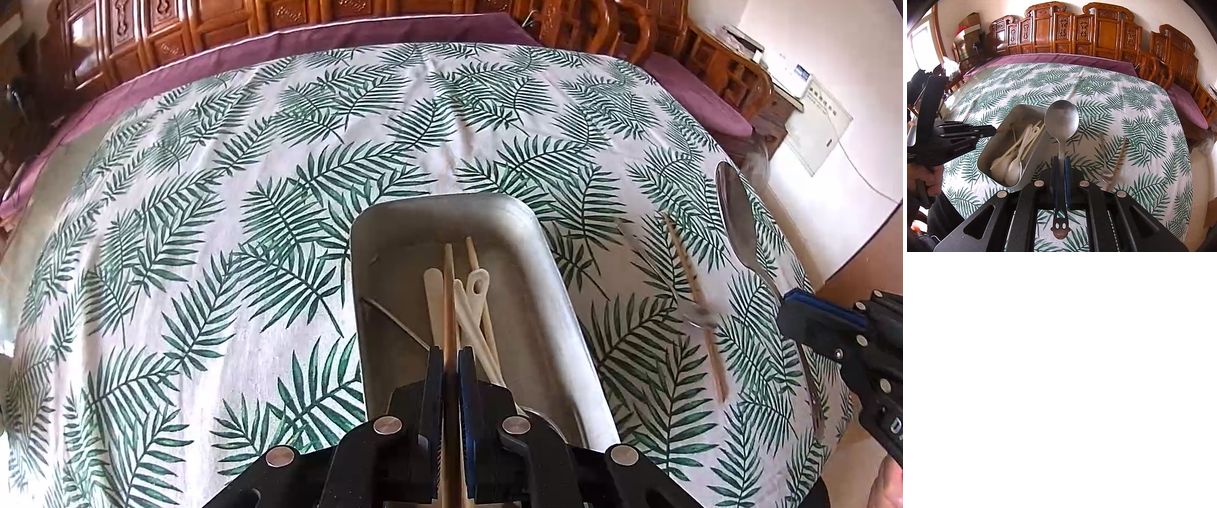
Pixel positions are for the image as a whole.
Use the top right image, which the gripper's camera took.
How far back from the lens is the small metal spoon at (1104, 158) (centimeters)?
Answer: 26.6
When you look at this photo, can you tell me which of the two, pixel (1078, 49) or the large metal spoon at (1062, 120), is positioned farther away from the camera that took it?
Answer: pixel (1078, 49)
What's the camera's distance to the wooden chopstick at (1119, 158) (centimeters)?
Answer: 26.2
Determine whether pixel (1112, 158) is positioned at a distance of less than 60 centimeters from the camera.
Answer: Yep.
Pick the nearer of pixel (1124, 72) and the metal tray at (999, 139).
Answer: metal tray at (999, 139)
